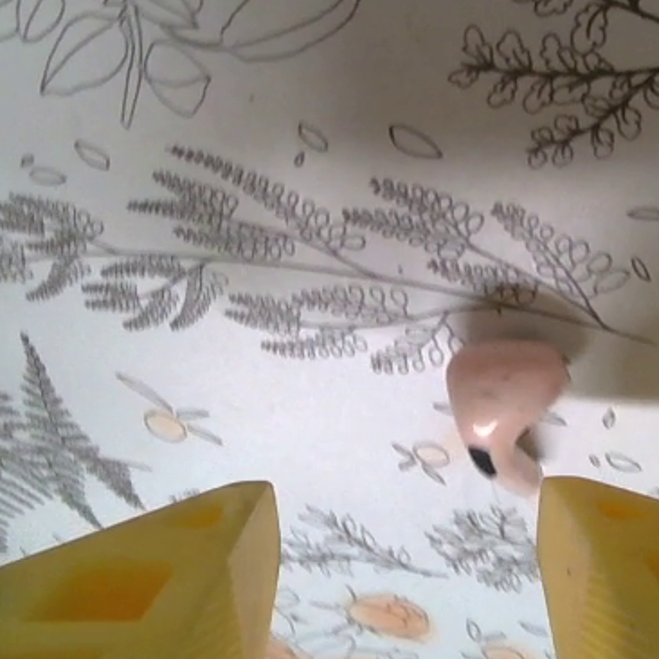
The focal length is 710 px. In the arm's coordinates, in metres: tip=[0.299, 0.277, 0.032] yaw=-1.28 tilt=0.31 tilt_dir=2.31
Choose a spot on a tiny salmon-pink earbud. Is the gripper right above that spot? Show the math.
Tiny salmon-pink earbud: at (505, 382)
Going straight down, the gripper lands at: (443, 400)
Error right in the image ≈ 0.009 m
Error up in the image ≈ 0.014 m
Image right, in the arm's axes = (cos(yaw), sin(yaw)) = (cos(-1.28), sin(-1.28)) = (0.287, -0.958)
Image up, in the arm's axes = (-sin(yaw), cos(yaw)) = (0.958, 0.287)
Move = error right × image right + error up × image up = 0.009 × (0.287, -0.958) + 0.014 × (0.958, 0.287) = (0.016, -0.005) m
Target = tip + move = (0.299, 0.277) + (0.016, -0.005) = (0.315, 0.272) m
Length of the move = √(0.016² + (-0.005)²) = 0.017 m
Lined up (within 0.02 m)? 0.017 < 0.02, so yes
